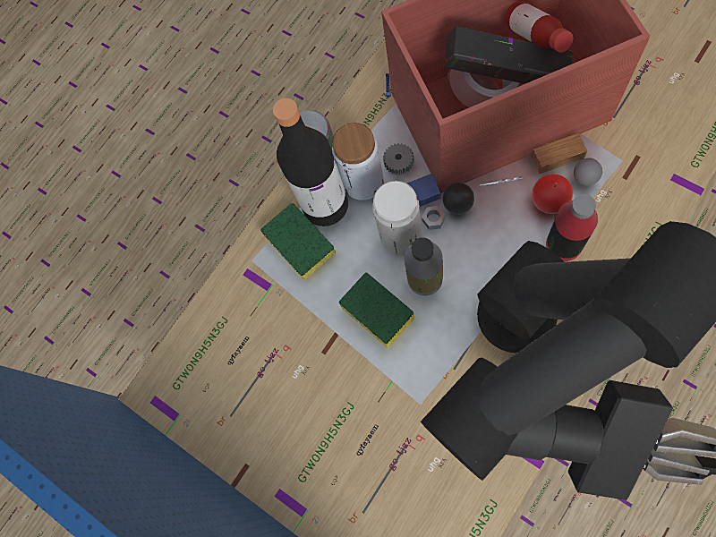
(1) How far back from the lens is the spot at pixel (388, 80)? Report lengths in m. Answer in a sentence.
Solution: From the viewpoint of this photo, the spot at pixel (388, 80) is 1.17 m away.
(2) What's the spatial distance between the box @ (501, 56) and the sponge @ (298, 241)? Report lengths in m. Answer in a sentence.
Solution: Between the box @ (501, 56) and the sponge @ (298, 241), the distance is 0.41 m.
(3) How far back from the lens is the box @ (501, 56)? Report lengths in m. Tell me briefly.
Solution: The box @ (501, 56) appears at a camera distance of 0.98 m.
(4) Calculate the distance from the nut @ (433, 211) to the spot at pixel (388, 80). Report lengths in m. Answer in a sentence.
Solution: The real-world distance between the nut @ (433, 211) and the spot at pixel (388, 80) is approximately 0.26 m.
(5) What is the depth value of the bottle @ (423, 267)? Report lengths in m. Answer in a sentence.
Solution: The bottle @ (423, 267) has a depth from the camera of 0.94 m.
(6) Of the two, the nut @ (433, 211) and the spot at pixel (5, 1), which is closest to the camera? Answer in a sentence.
Solution: Looking at the nut @ (433, 211) and the spot at pixel (5, 1), what sits nearer the lens is the nut @ (433, 211).
(7) please estimate depth for the spot at pixel (636, 73)
Report lengths in m. Tell me briefly.
Solution: The spot at pixel (636, 73) sits 1.12 m from the camera.
(8) What distance is the spot at pixel (390, 30) from the camera at? Report lengths in m. Answer in a sentence.
Solution: In camera coordinates, the spot at pixel (390, 30) has a depth of 0.95 m.
